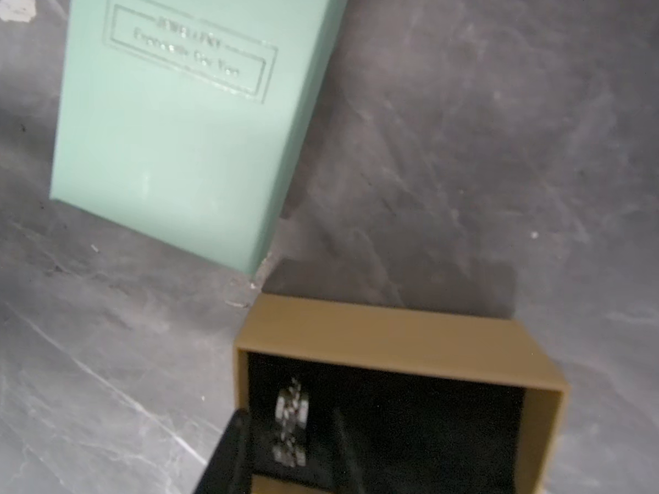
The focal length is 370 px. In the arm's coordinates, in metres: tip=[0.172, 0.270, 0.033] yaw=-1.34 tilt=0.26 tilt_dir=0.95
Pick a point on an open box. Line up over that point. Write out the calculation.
Open box: at (394, 337)
Spot straight below the gripper: (286, 413)
Offset right in the picture ≈ 0.027 m
Offset up in the picture ≈ 0.021 m
Picture right, in the arm's axes = (cos(yaw), sin(yaw)) = (cos(-1.34), sin(-1.34)) = (0.229, -0.973)
Picture up, in the arm's axes = (-sin(yaw), cos(yaw)) = (0.973, 0.229)
Move = offset right × picture right + offset up × picture up = 0.027 × (0.229, -0.973) + 0.021 × (0.973, 0.229) = (0.027, -0.021) m
New position = tip + move = (0.172, 0.270) + (0.027, -0.021) = (0.199, 0.249) m
Distance to move = √(0.027² + (-0.021)²) = 0.034 m
Lined up before the move (within 0.02 m)? 0.034 ≥ 0.02, so no
